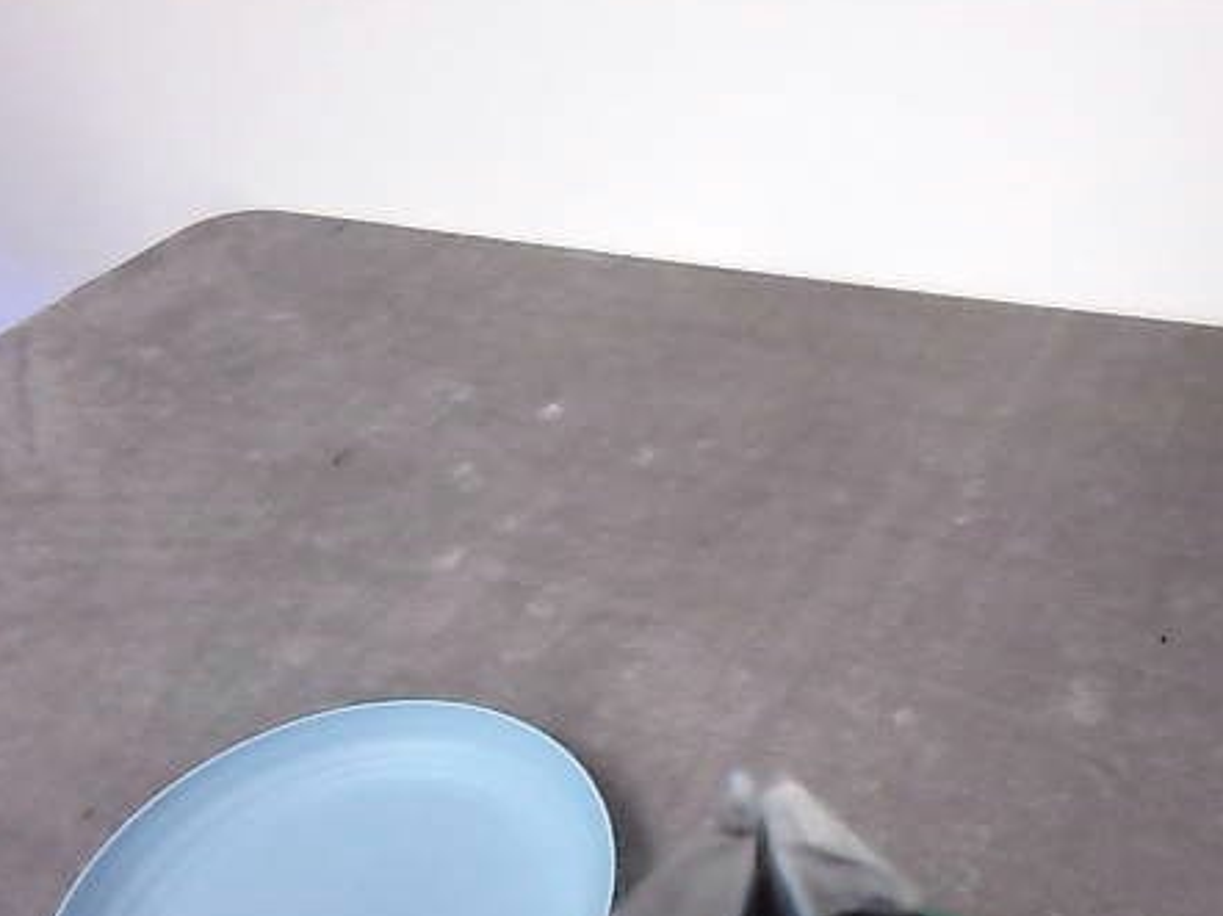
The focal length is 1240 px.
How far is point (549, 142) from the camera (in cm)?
88.1
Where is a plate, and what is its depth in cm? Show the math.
Location: (319, 886)
Endpoints: (58, 907), (615, 860)
Size in the image = sqrt((615 - 58)**2 + (907 - 860)**2) = 559 px
Real size ~ 19.4 cm
Depth = focal length * real size / size in the image = 1240 * 19.4 / 559 = 43.0 cm
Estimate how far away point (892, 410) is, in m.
0.714
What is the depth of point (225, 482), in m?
0.712
